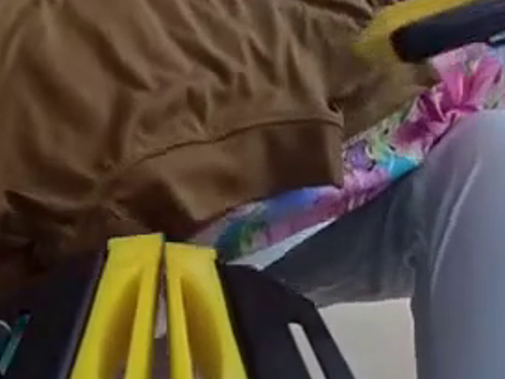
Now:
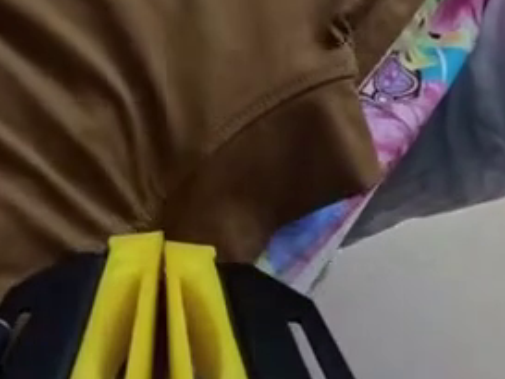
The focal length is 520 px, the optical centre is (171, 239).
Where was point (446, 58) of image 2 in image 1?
[396, 160]
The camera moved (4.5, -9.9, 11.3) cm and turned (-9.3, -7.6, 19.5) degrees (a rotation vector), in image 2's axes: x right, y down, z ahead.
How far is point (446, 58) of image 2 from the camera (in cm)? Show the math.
Same point in image 1: (396, 160)
Lens distortion: too large to triangulate
Estimated depth ≈ 27.6 cm
